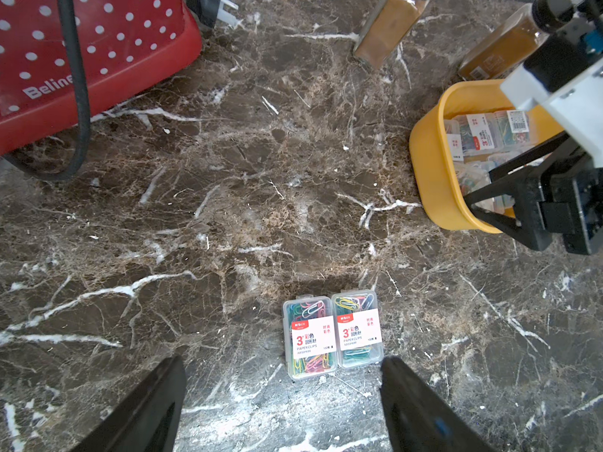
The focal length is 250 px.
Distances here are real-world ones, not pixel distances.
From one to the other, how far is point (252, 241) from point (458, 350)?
289mm

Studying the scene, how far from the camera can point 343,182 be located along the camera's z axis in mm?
315

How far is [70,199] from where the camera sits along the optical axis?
221mm

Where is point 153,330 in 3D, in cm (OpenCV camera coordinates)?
(-14.2, 9.4, 23.1)

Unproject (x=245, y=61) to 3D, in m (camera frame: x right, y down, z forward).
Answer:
(-0.067, -0.181, 0.294)

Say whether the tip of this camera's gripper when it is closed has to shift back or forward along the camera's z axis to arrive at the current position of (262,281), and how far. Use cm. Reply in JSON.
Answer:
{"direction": "forward", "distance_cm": 17.4}

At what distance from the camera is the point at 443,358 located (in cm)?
32.7

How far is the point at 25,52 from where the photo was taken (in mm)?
155

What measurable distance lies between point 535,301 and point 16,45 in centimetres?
60.5

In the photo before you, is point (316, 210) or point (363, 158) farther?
point (363, 158)

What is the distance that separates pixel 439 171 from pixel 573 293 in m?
0.315

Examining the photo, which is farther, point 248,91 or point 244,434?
point 248,91

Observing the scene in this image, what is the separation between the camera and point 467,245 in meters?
0.362

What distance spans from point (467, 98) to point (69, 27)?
0.390 m

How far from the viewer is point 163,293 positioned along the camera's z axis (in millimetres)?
237

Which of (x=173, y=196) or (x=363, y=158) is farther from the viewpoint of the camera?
(x=363, y=158)

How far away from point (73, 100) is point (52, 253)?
0.129 metres

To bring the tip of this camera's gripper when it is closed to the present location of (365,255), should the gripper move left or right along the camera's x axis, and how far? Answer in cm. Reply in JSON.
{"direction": "right", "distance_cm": 8.2}

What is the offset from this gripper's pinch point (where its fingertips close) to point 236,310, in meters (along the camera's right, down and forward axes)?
(-0.061, 0.031, 0.162)

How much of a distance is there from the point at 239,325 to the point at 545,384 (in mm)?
424

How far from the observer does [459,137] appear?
0.343 m

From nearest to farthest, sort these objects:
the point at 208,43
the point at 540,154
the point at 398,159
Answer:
the point at 540,154
the point at 208,43
the point at 398,159

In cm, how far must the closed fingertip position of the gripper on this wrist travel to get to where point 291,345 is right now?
16.3

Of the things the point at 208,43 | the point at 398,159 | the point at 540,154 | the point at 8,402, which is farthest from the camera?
the point at 398,159

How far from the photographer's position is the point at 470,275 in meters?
0.357

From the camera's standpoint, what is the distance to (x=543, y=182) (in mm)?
213

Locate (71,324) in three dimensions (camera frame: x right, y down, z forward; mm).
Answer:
(-206, 83, 210)
